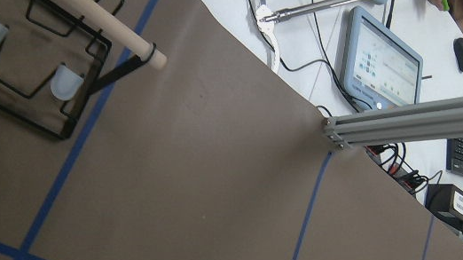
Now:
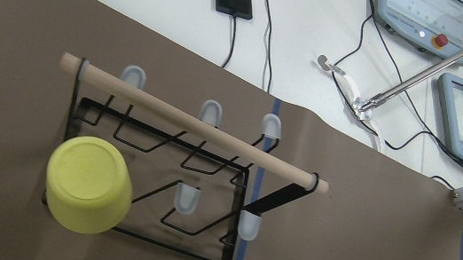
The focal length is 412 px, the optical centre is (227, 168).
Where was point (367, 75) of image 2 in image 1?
out of view
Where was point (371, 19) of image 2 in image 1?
out of view
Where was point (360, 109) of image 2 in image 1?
[262, 19]
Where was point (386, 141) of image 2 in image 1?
[281, 60]
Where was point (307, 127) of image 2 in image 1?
[193, 17]
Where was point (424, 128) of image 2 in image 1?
[323, 56]
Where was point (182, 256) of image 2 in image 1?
[13, 118]
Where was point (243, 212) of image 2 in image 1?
[61, 68]
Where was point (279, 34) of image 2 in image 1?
out of view
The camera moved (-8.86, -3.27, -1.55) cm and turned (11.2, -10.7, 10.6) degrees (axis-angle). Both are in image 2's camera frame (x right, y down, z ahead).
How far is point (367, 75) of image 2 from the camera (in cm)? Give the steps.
Same point in image 1: out of view, so can't triangulate
Estimated depth ≈ 89.0 cm
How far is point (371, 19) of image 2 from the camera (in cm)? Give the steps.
Same point in image 1: out of view, so can't triangulate
Estimated depth ≈ 95.3 cm
